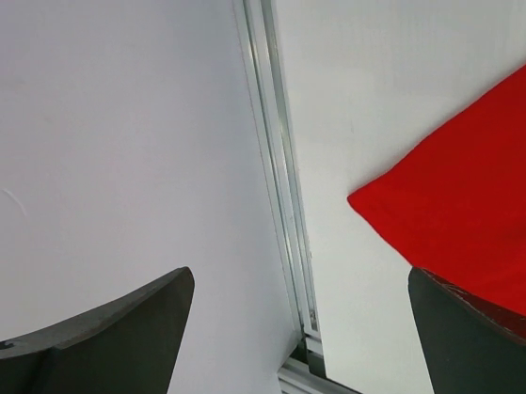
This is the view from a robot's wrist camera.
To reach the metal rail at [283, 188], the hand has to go left.
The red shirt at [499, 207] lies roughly 13.8cm from the fingertips.
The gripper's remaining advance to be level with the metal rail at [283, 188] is 16.1cm.
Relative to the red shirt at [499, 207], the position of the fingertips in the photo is lower.
